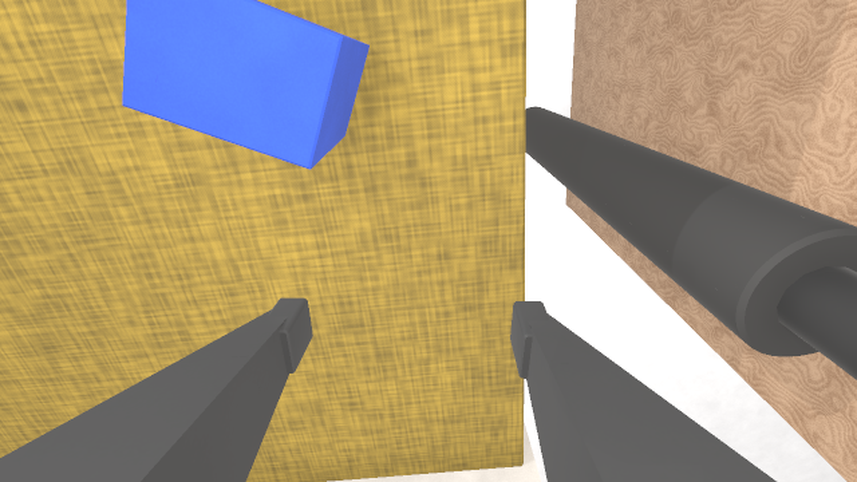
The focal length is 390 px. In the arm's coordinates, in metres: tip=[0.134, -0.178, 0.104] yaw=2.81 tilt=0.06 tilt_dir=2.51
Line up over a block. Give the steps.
Block: at (243, 74)
Spot straight below the gripper: (415, 200)
Gap right in the image ~ -0.054 m
Gap up in the image ~ 0.068 m
Image right, in the arm's axes = (cos(yaw), sin(yaw)) = (cos(2.81), sin(2.81)) = (-0.946, 0.326)
Image up, in the arm's axes = (-sin(yaw), cos(yaw)) = (-0.326, -0.946)
Move = gap right * image right + gap up * image up = -0.054 * (-0.946, 0.326) + 0.068 * (-0.326, -0.946) = (0.029, -0.082) m
Target = tip + move = (0.134, -0.178) + (0.029, -0.082) = (0.163, -0.260) m
Distance to move = sqrt(0.029**2 + (-0.082)**2) = 0.087 m
Already lined up (within 0.02 m)? 0.087 >= 0.02, so no
